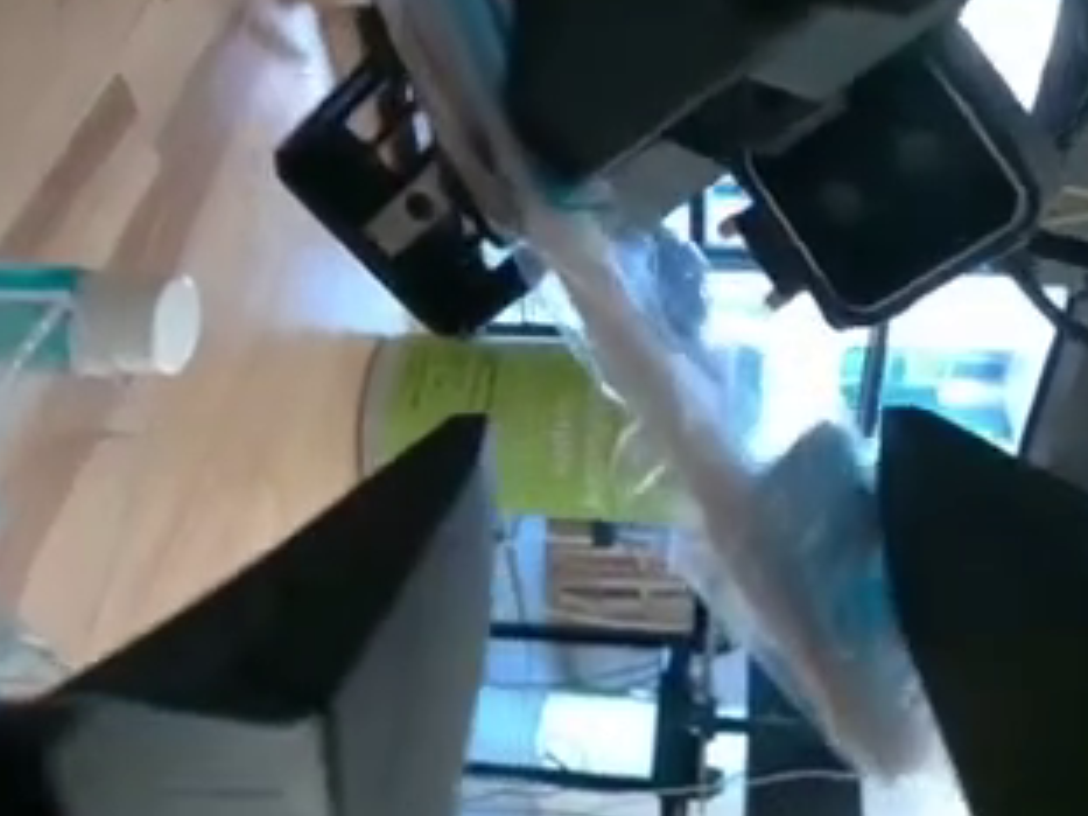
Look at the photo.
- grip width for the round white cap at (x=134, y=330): 2.7 cm
